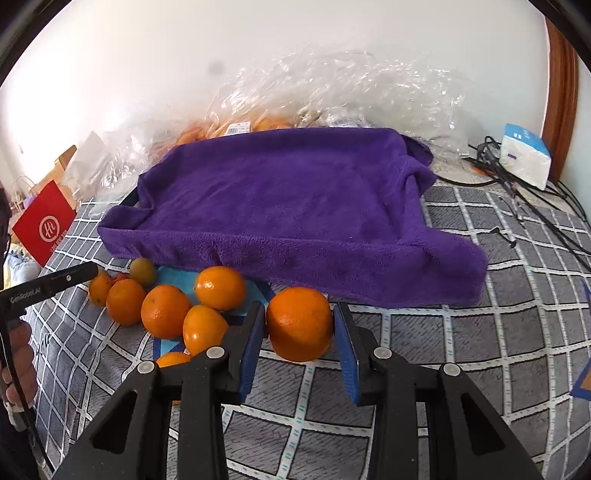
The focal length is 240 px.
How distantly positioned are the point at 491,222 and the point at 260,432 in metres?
0.252

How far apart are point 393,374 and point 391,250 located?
7.8 cm

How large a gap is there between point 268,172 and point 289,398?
23.9cm

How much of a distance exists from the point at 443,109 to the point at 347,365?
37.7cm

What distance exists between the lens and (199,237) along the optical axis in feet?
0.527

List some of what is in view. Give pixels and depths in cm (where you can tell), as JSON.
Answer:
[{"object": "large orange", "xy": [299, 324], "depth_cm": 10.1}, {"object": "red paper bag", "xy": [47, 228]}, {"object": "white-blue box", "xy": [525, 159]}]

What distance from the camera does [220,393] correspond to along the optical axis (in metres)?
0.060

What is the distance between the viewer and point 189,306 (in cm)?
14.7

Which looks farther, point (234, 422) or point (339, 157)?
point (339, 157)

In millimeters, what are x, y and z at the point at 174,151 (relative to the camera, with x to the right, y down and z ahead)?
(-196, -145, 324)

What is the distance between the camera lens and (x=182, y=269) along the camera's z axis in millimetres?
186

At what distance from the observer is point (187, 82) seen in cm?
39.8

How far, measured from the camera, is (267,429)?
0.097m

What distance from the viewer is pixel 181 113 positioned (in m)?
0.456

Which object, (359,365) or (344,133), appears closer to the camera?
(359,365)

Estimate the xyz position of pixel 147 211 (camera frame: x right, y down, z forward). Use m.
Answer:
(-0.189, -0.038, 0.255)

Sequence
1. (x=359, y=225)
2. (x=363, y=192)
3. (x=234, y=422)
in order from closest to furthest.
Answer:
(x=234, y=422)
(x=359, y=225)
(x=363, y=192)

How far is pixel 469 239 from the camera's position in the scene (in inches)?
6.42
